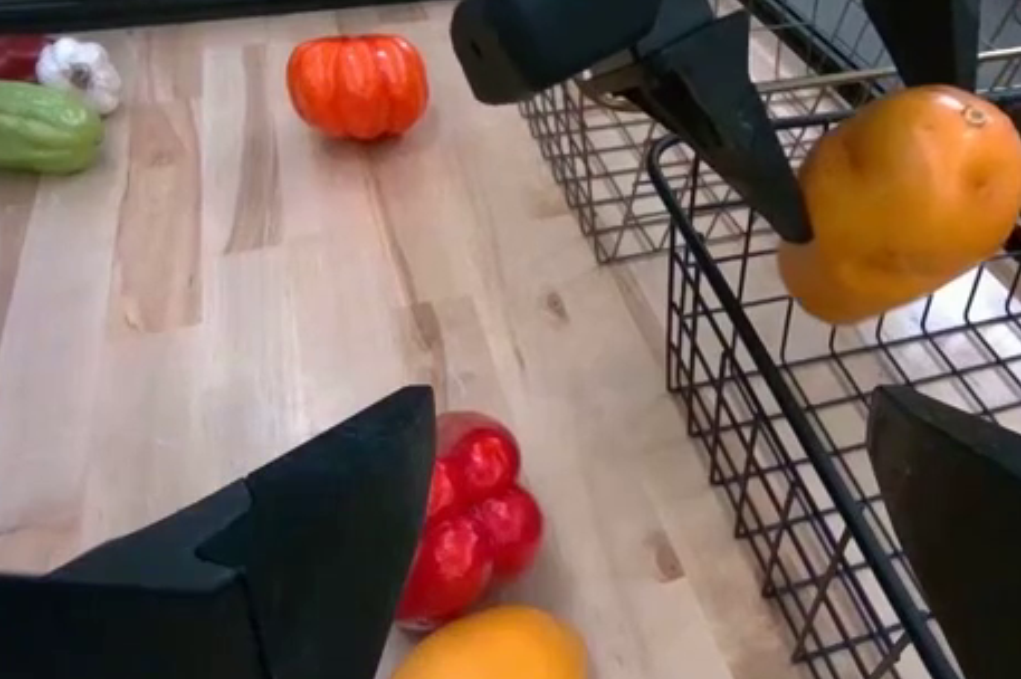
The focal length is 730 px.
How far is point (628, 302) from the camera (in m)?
0.387
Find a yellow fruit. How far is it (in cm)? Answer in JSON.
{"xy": [503, 660], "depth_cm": 21.1}
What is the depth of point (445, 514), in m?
0.222
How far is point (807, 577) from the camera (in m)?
0.290
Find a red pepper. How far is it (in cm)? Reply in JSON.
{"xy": [3, 56], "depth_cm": 46.0}
